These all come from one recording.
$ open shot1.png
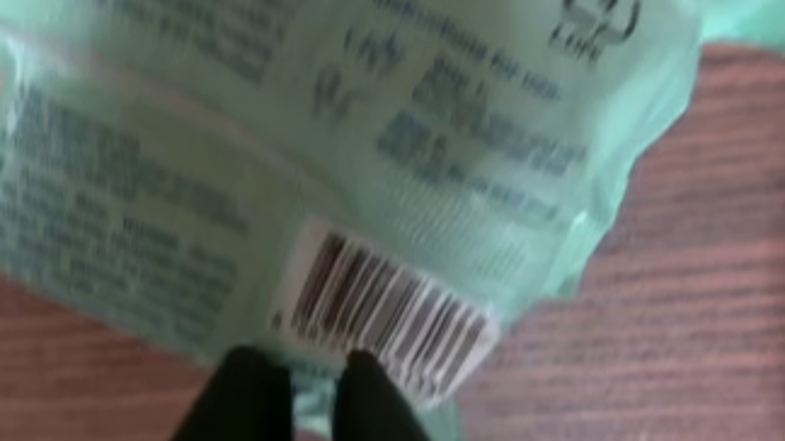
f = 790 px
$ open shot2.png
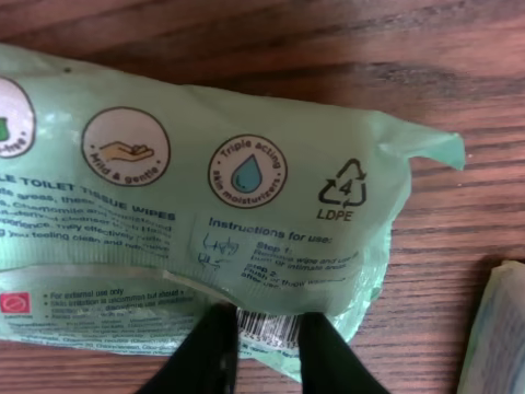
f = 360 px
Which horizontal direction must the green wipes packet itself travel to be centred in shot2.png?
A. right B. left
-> A. right
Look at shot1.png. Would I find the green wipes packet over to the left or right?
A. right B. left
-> B. left
